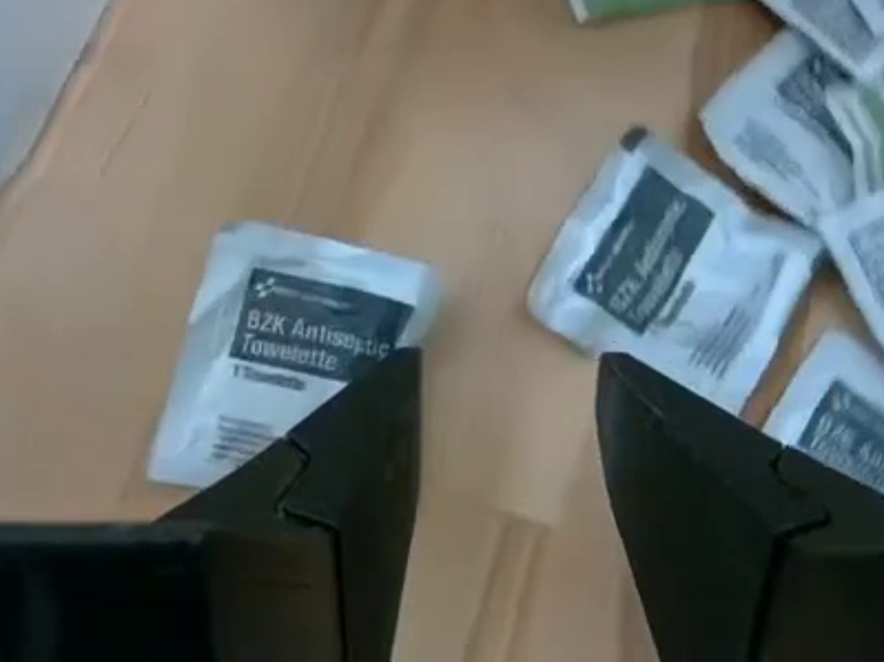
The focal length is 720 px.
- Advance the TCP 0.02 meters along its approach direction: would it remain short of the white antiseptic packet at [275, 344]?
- Yes
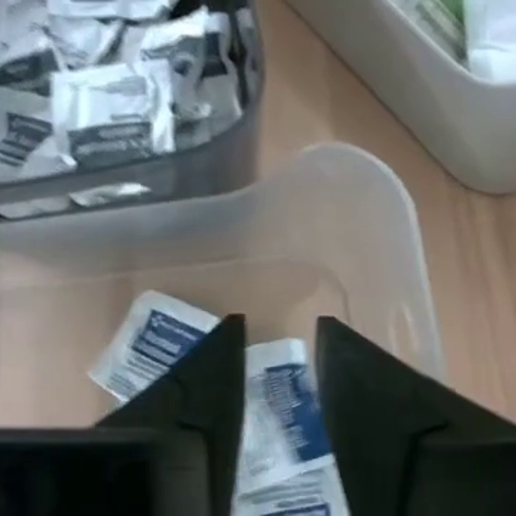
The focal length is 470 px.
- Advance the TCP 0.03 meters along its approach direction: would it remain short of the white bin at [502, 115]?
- Yes
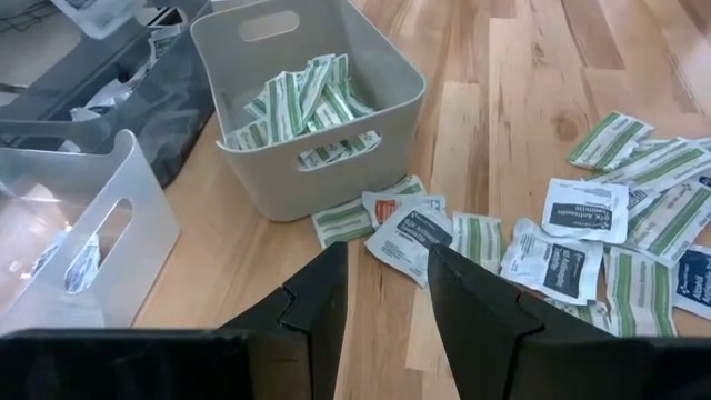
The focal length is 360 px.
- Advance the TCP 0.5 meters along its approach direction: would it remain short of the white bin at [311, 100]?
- No
